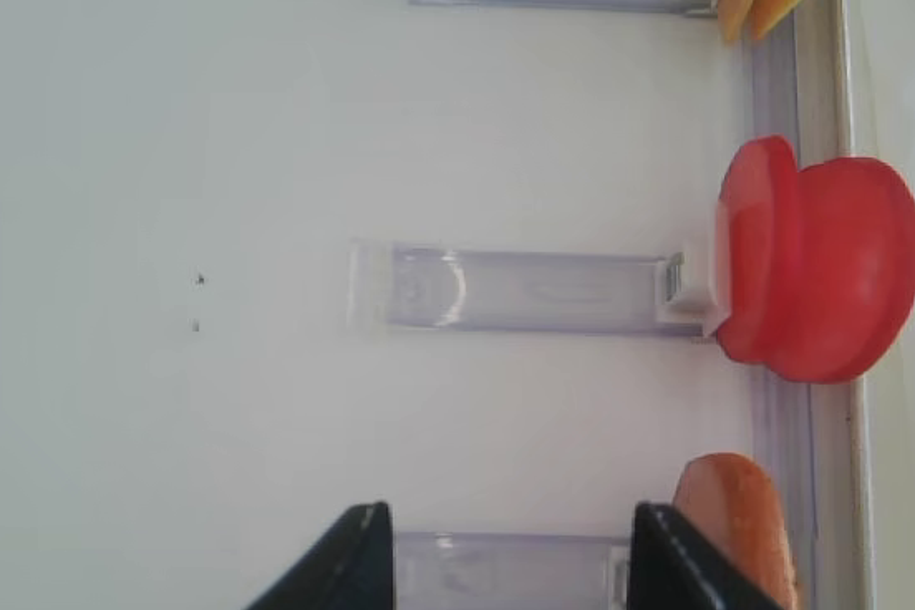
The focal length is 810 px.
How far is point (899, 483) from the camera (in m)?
0.324
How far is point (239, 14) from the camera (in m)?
0.357
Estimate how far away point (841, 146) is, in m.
0.349
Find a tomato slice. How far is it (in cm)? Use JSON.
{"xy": [758, 194], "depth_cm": 27.3}
